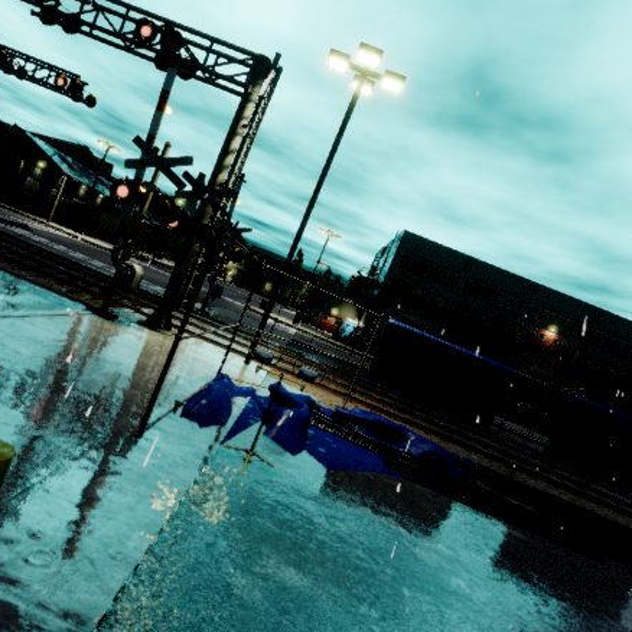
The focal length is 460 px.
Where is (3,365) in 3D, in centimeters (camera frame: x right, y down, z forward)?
(-459, 73, 646)

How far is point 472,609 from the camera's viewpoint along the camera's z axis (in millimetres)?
5748

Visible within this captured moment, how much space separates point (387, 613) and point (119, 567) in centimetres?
287

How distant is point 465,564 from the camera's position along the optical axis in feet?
22.9

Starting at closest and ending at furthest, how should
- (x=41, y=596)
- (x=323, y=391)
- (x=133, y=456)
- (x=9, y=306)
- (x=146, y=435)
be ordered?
(x=41, y=596) < (x=133, y=456) < (x=146, y=435) < (x=9, y=306) < (x=323, y=391)

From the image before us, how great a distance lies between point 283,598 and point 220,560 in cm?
71

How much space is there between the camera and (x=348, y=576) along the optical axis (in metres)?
5.25

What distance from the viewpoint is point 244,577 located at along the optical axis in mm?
4409

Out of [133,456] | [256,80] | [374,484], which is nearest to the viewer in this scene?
[133,456]

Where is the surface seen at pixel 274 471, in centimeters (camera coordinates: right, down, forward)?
(-68, 250, 736)

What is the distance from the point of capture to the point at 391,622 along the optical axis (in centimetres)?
475

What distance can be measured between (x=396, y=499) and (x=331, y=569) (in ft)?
11.5

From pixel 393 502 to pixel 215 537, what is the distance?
4284 millimetres

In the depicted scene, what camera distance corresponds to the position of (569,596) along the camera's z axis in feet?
24.6

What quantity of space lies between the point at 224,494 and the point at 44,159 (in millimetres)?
58249

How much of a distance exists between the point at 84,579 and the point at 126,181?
1133cm

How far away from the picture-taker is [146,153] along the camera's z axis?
12.6 meters

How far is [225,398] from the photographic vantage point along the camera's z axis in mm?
9191

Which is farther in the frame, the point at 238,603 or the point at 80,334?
the point at 80,334

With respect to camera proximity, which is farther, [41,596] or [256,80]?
[256,80]

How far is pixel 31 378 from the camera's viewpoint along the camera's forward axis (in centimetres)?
643

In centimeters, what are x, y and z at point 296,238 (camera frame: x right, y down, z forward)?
(-65, -239, 1440)
